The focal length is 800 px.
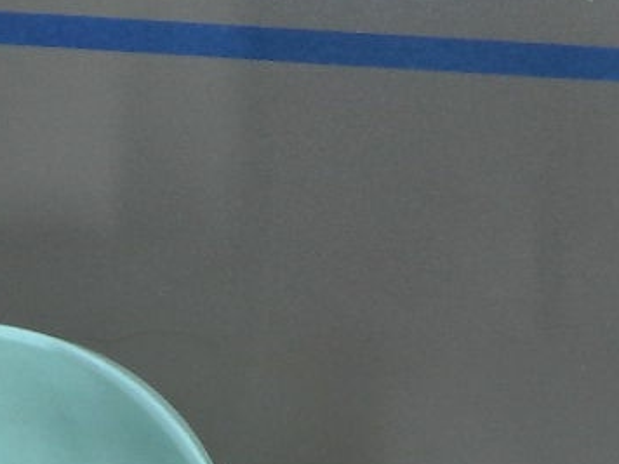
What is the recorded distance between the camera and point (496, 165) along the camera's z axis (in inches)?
9.51

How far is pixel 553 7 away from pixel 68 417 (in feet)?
0.619

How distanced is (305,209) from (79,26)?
0.089m

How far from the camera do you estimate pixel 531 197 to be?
0.241m

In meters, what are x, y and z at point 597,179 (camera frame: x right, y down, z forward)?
(0.087, -0.016, 0.240)

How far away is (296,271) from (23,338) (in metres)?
0.084

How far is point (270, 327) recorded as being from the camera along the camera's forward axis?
0.802 ft

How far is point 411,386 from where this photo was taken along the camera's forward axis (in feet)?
0.793

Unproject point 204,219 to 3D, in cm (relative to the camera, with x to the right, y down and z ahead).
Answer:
(-3.2, -0.4, 24.6)

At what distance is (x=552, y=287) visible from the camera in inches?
9.44

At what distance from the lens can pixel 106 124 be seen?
0.249 m

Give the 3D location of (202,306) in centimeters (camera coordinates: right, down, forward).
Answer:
(-3.3, 2.3, 24.6)

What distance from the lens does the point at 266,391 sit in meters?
0.244

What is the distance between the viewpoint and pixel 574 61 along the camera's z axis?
0.241m

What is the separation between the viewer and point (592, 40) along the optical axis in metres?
0.241

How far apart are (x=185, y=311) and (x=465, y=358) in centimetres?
8.6

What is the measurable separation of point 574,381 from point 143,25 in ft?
0.558

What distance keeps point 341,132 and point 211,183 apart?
4.3cm
